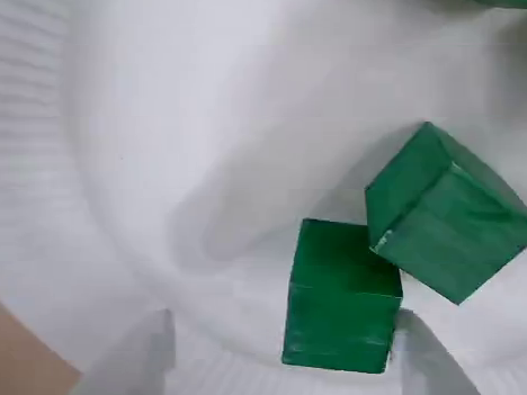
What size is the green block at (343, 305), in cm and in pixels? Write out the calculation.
True size ≈ 3.2 cm
Endpoints: (336, 370), (353, 225)
Size in pixels = √((353 − 336)² + (370 − 225)²) = 146 px
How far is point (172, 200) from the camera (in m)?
0.10
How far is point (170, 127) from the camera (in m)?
0.09
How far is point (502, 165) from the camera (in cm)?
8.9
